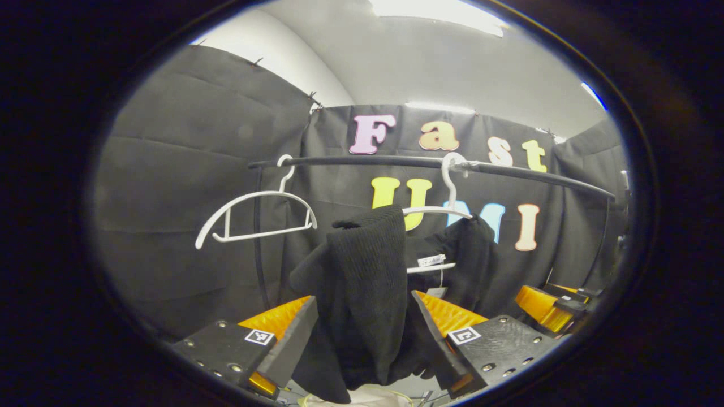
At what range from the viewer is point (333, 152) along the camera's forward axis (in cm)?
108.9

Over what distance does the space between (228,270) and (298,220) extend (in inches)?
21.28

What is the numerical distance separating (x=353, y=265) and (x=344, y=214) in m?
0.856

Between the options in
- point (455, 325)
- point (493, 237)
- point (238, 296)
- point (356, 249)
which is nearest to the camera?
point (455, 325)

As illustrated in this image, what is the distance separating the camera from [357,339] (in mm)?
165

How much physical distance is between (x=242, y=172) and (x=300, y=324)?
36.75 inches

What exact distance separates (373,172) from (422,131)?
0.438m

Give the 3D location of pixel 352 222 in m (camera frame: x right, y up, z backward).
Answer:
(-0.010, -0.018, -0.178)

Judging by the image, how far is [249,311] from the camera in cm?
77.0

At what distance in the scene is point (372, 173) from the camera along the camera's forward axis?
101.3 cm

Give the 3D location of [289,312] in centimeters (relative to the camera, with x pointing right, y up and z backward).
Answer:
(-5.4, -9.0, -10.5)

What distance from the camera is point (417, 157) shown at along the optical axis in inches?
10.68

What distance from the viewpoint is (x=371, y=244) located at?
165 millimetres

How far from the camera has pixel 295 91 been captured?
1014 mm

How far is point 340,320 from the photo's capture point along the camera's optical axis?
0.167m

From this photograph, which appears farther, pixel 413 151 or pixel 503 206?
pixel 413 151

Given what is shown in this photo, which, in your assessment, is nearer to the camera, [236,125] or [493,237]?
[493,237]

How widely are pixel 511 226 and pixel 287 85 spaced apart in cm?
177.1

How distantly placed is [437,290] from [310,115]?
1438 mm

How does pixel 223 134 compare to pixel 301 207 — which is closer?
pixel 223 134

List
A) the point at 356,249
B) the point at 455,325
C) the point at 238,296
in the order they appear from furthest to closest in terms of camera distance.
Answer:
the point at 238,296 → the point at 356,249 → the point at 455,325

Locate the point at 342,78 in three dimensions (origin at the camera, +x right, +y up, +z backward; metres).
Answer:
(-0.275, 2.075, -1.948)

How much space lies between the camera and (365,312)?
15.6 centimetres
